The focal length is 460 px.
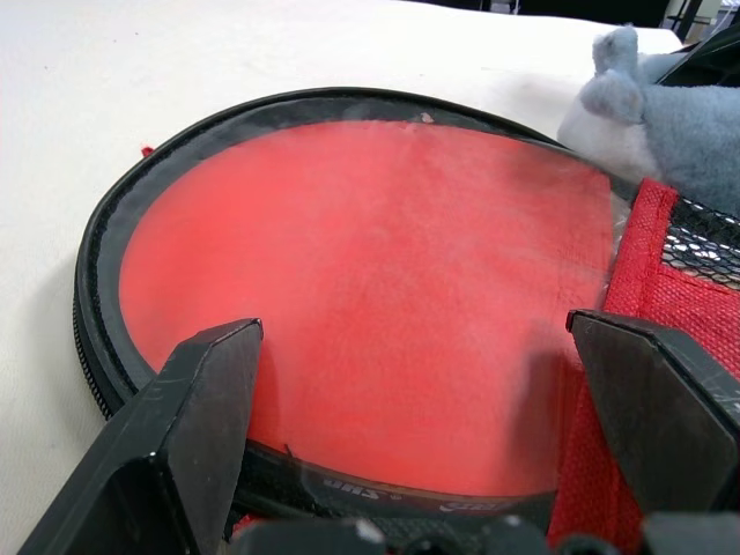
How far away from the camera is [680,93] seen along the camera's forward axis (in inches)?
6.49

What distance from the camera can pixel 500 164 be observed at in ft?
0.55

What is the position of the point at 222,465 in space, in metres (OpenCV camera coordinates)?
(-0.024, 0.030, 0.073)

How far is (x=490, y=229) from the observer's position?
14.3cm

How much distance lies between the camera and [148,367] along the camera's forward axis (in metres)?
0.10

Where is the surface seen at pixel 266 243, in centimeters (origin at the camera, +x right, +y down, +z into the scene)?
(-3.0, -1.0, 13.1)

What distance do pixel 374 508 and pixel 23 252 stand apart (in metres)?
0.14

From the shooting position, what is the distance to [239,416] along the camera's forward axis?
84 mm

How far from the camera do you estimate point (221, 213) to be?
139 millimetres

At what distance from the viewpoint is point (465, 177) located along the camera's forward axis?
163mm

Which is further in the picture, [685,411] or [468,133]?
[468,133]

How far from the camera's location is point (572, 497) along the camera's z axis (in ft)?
0.27

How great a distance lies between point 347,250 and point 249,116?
0.09 metres

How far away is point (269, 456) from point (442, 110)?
0.548ft

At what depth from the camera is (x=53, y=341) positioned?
11.8cm

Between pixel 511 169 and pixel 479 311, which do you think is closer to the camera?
pixel 479 311

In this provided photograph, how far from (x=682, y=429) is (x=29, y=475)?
0.384 ft

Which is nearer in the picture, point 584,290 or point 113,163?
point 584,290

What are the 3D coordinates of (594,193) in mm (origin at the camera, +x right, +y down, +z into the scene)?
(77, -30, 156)

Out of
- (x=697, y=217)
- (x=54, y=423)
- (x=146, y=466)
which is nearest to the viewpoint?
(x=146, y=466)

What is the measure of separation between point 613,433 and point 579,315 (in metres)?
0.03

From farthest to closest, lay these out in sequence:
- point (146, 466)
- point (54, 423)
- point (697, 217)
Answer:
1. point (697, 217)
2. point (54, 423)
3. point (146, 466)

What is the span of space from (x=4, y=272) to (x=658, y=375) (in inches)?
6.76
